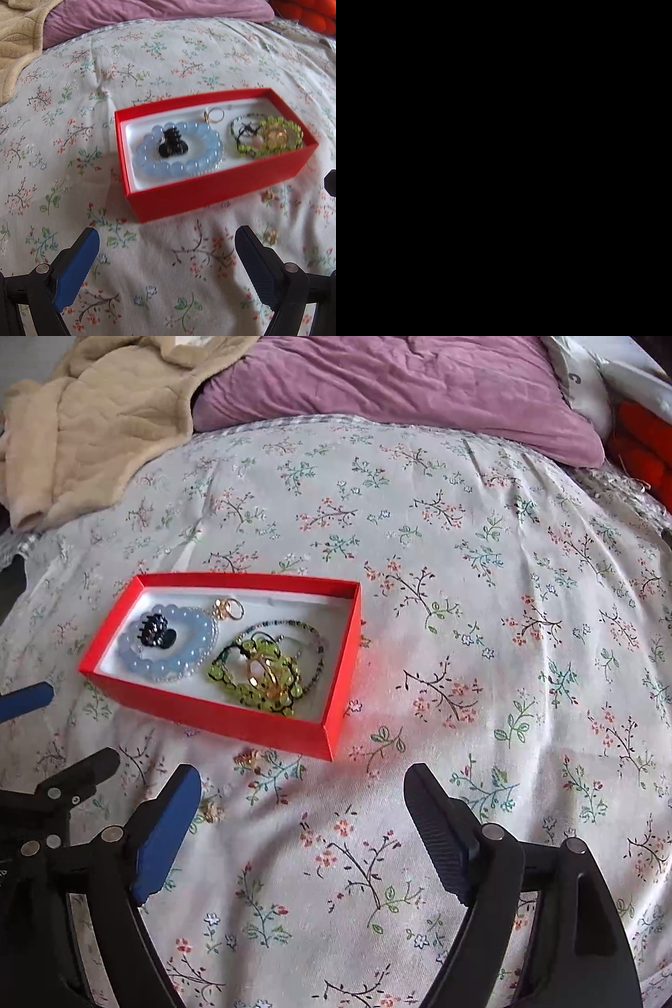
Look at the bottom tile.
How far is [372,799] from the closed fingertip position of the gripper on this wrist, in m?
0.057

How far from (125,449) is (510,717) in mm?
750

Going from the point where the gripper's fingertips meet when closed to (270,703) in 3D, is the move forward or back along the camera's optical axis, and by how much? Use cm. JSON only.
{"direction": "forward", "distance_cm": 3.0}

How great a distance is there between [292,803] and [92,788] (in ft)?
0.375

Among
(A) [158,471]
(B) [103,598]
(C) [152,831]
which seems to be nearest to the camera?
(C) [152,831]

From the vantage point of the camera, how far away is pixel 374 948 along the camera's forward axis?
122 mm

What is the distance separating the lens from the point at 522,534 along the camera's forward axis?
260 millimetres

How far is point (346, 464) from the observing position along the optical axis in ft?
1.007

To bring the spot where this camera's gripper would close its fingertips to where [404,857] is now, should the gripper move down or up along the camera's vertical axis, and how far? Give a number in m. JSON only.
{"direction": "down", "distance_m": 0.059}

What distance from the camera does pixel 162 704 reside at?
176 millimetres

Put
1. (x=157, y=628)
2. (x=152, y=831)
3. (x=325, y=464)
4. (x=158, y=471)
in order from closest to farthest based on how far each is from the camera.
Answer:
(x=152, y=831) < (x=157, y=628) < (x=325, y=464) < (x=158, y=471)

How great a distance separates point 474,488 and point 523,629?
17.8 cm

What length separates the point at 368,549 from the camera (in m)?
0.265

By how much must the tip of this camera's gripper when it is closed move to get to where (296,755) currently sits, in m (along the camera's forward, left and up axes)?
(0.062, 0.013, -0.010)

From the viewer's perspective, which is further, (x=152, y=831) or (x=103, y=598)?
(x=103, y=598)

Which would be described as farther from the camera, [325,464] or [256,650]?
[325,464]

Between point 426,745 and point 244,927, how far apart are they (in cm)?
15.1

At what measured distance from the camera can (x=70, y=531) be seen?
379 mm

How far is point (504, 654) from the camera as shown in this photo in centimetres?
20.8

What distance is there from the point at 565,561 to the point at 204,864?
0.392 m

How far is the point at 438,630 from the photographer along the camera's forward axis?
22.5 cm

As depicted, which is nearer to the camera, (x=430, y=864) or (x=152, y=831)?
(x=152, y=831)

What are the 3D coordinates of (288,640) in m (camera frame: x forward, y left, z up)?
(0.192, 0.028, 0.019)

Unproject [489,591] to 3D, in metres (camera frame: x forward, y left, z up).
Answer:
(0.235, -0.126, 0.066)

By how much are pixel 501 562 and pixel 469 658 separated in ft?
0.359

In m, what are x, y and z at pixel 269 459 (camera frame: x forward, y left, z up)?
(0.320, 0.074, 0.261)

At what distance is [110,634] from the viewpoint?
19.5 cm
